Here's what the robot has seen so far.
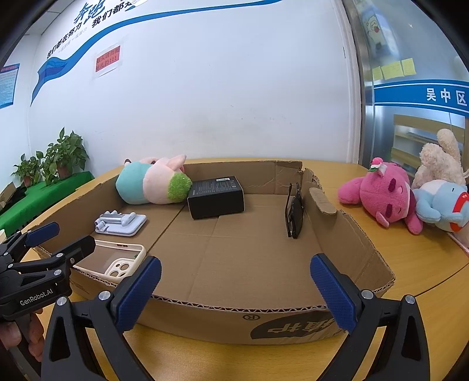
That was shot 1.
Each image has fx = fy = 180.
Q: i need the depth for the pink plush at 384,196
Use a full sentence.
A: The distance from the camera to the pink plush at 384,196 comes out to 10.0 inches.
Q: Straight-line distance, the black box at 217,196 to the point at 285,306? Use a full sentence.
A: The 3D distance between the black box at 217,196 and the point at 285,306 comes to 8.4 inches.
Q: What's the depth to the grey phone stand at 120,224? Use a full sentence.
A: The camera sees the grey phone stand at 120,224 at a depth of 11.2 inches.
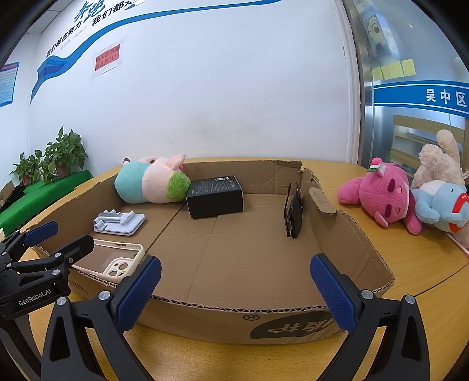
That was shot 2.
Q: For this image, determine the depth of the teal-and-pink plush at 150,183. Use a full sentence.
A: The z-distance from the camera to the teal-and-pink plush at 150,183 is 13.3 inches.
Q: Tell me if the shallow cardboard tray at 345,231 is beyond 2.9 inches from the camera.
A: yes
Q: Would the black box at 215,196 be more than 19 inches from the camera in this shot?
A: no
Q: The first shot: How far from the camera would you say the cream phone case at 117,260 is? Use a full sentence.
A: The camera is separated from the cream phone case at 117,260 by 8.5 inches.
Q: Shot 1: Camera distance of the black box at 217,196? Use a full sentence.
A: The estimated depth of the black box at 217,196 from the camera is 12.5 inches.
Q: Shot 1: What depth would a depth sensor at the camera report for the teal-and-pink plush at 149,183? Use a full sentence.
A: The z-distance from the camera to the teal-and-pink plush at 149,183 is 13.3 inches.
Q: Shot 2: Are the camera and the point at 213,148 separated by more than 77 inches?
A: no
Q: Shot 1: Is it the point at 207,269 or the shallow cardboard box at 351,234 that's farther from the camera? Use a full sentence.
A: Between the point at 207,269 and the shallow cardboard box at 351,234, the greater distance from the camera belongs to the point at 207,269.
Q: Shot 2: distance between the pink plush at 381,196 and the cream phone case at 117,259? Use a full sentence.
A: The real-world distance between the pink plush at 381,196 and the cream phone case at 117,259 is approximately 18.3 inches.
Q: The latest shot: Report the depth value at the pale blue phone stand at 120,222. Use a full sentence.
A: The pale blue phone stand at 120,222 lies at roughly 10.7 inches from the camera.
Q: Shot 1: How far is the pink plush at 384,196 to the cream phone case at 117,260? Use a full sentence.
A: In the real scene, the pink plush at 384,196 and the cream phone case at 117,260 are separated by 18.4 inches, point to point.
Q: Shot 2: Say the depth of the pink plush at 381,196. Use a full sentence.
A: The camera sees the pink plush at 381,196 at a depth of 10.3 inches.
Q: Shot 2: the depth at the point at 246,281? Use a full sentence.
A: From where the picture was taken, the point at 246,281 is about 7.6 inches away.
